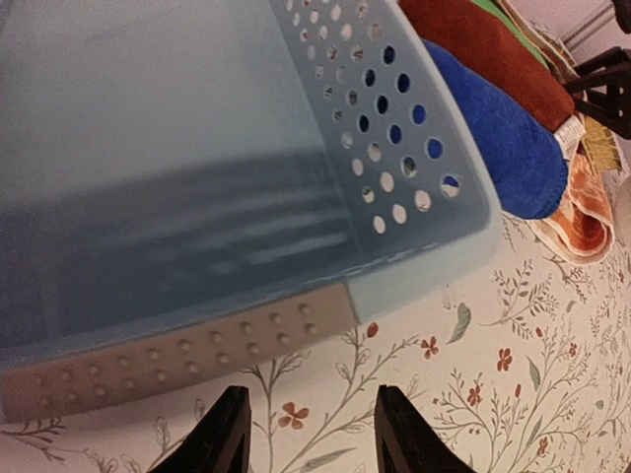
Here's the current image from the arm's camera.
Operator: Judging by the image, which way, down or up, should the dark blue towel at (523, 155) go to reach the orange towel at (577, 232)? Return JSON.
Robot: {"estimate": "down"}
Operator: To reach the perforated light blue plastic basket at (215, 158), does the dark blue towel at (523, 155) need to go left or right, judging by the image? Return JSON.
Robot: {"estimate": "left"}
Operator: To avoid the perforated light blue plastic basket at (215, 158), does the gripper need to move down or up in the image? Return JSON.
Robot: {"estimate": "down"}
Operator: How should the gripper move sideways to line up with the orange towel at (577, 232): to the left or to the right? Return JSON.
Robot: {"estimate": "right"}
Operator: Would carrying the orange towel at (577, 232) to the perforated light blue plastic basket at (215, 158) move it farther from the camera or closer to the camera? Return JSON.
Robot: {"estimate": "closer"}
